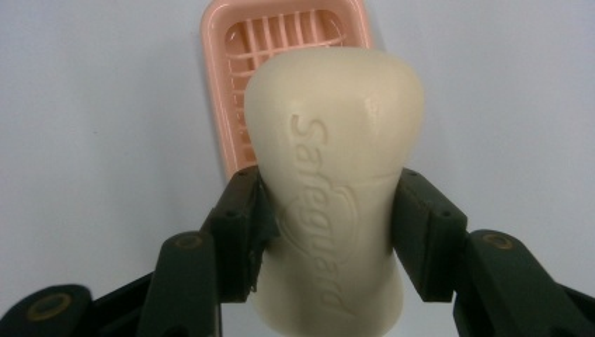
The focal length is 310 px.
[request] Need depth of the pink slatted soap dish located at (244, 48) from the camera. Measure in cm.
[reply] 17 centimeters
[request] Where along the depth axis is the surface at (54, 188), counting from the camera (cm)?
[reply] 17 centimeters
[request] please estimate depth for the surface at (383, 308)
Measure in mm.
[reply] 92 millimeters
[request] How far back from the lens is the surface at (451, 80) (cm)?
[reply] 19 centimeters
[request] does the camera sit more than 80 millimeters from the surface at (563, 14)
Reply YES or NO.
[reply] YES
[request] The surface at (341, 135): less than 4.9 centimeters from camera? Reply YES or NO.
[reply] NO
